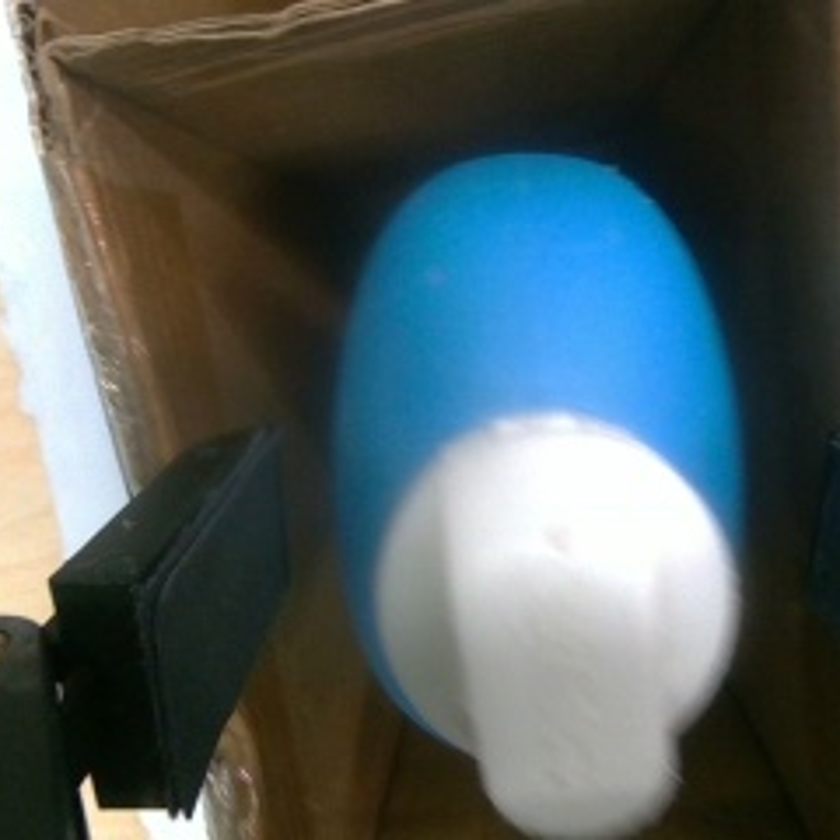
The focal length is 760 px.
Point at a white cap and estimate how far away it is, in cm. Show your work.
Pixel: (558, 596)
Opposite edges: (483, 774), (625, 439)
Size in pixels = sqrt((625 - 483)**2 + (774 - 439)**2) = 364 px
Physical size ~ 3.0 cm
Distance from the camera = focal length * physical size / size in pixels = 760 * 3.0 / 364 = 6.3 cm
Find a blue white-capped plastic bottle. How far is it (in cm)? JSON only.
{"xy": [537, 435], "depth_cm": 6.9}
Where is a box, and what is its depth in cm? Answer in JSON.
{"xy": [243, 120], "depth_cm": 12.1}
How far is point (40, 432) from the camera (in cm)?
27.6
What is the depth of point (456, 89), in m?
0.129
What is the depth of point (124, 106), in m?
0.102
